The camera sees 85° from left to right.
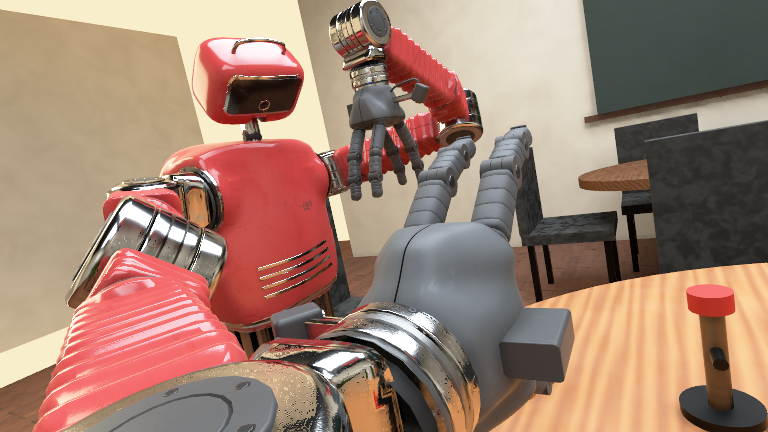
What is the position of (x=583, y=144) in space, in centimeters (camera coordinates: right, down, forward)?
(164.6, -59.0, 348.3)

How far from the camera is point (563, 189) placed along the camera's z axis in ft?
11.93

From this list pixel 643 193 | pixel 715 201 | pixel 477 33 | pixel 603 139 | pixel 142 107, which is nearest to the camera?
pixel 715 201

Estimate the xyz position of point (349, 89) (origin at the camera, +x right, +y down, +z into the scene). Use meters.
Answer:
(-0.365, -1.340, 4.472)

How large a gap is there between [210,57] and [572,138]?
338.0 cm

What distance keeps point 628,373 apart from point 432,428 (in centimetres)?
50.1

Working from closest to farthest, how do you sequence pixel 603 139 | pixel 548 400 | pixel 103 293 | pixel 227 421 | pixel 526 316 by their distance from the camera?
pixel 227 421
pixel 526 316
pixel 103 293
pixel 548 400
pixel 603 139

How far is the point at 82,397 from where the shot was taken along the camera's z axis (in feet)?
0.39

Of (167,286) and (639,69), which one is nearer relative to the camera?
(167,286)

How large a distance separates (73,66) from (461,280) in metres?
5.97

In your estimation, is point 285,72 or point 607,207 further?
point 607,207

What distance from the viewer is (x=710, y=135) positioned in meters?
1.34

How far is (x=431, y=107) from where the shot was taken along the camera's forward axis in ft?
2.63

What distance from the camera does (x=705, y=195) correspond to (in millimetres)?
1382

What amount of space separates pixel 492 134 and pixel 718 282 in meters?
3.27

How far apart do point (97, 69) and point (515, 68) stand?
4.66 meters

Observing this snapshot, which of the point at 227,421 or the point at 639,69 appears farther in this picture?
the point at 639,69

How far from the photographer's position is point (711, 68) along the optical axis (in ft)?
9.56

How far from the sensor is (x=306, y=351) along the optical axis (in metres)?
0.12

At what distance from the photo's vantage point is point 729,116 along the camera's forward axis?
2.98 metres

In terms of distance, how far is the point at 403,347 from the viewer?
0.12 metres

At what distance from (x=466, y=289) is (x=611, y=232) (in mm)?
2360

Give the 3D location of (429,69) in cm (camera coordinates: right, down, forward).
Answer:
(7.8, -25.1, 72.4)
